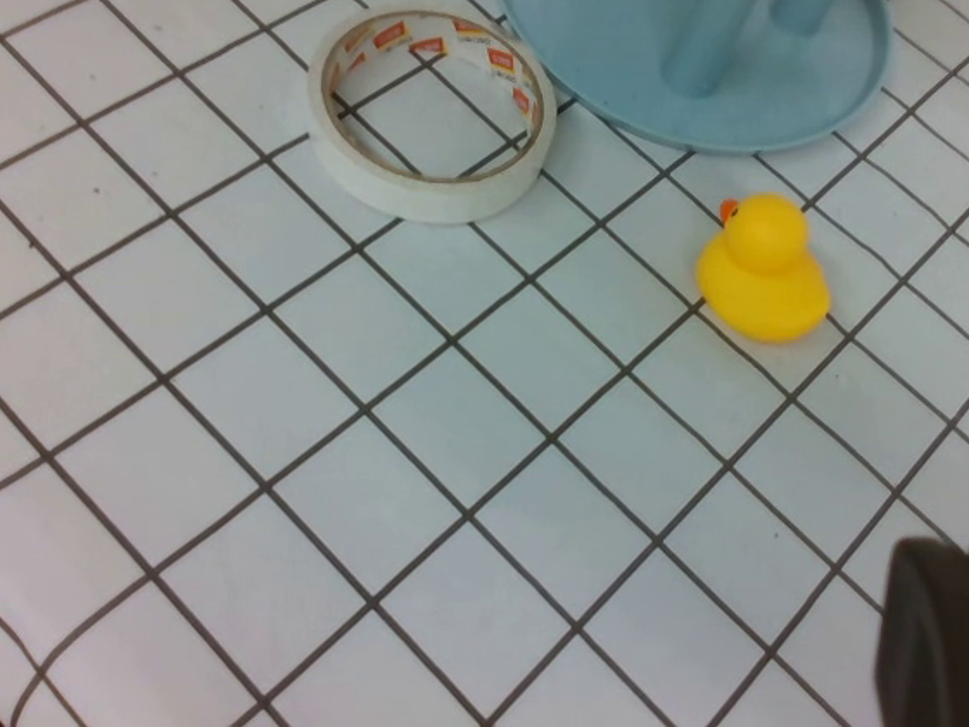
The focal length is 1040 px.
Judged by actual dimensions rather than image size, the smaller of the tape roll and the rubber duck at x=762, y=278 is the rubber duck.
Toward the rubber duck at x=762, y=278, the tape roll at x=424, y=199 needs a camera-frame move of 11.9 cm to the right, 2.8 cm down and 0.1 cm forward.
